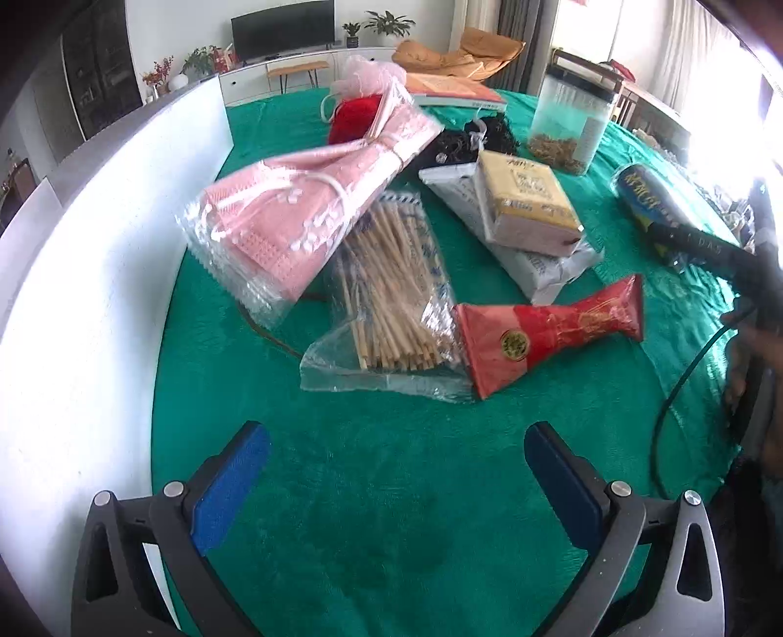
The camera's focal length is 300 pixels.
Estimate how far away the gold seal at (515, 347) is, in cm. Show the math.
True size ≈ 1.4 cm
Edge pixels: (515, 330), (515, 361)
Size in the image = 361 − 330 = 31 px
Depth = focal length × true size ÷ size in the image = 300 × 1.4 ÷ 31 = 13.5 cm
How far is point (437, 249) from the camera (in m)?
0.16
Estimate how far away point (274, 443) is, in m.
0.12
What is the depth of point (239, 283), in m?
0.11
